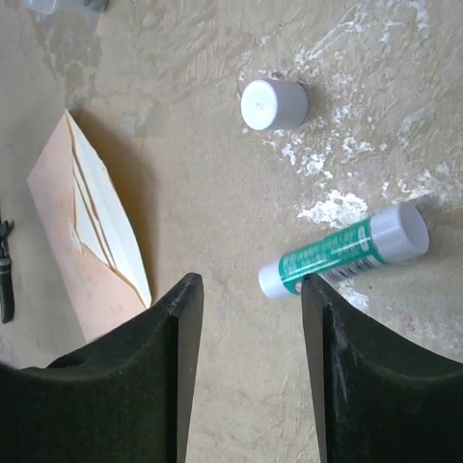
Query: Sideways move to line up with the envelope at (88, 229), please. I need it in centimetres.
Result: That's 12.8 cm to the left.
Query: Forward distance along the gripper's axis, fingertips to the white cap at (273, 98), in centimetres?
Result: 6.6 cm from the fingertips.
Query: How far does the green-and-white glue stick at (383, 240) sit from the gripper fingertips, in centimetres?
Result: Close to 5.2 cm.
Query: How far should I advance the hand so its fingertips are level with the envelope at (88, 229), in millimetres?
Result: 144 mm in the pointing direction.
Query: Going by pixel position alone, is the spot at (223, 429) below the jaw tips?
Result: Yes.
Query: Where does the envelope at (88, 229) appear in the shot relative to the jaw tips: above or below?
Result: In the shot, the envelope at (88, 229) is above the jaw tips.
